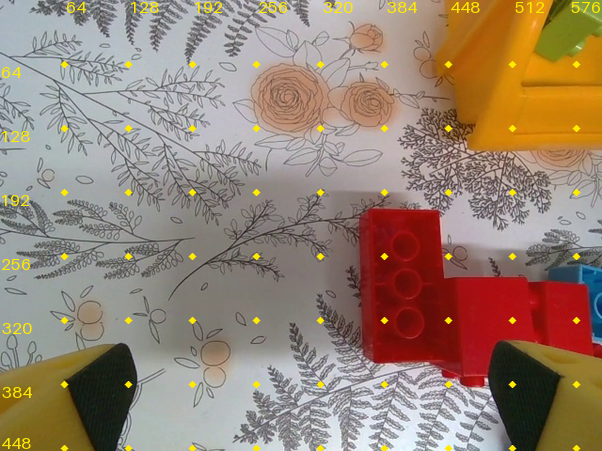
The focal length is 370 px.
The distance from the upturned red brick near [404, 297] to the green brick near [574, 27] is 7 inches.
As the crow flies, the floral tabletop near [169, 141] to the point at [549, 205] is 8 inches.
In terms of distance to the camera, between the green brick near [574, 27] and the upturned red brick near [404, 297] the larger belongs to the green brick.
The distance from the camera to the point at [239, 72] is 7 inches.
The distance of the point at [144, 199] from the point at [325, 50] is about 5 inches.
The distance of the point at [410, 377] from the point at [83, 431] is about 5 inches.
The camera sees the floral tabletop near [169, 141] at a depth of 7 inches.
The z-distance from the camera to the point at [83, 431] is 3 inches.
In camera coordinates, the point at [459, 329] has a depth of 6 inches.
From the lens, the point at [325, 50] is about 8 inches away.
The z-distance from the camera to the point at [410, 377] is 7 inches.
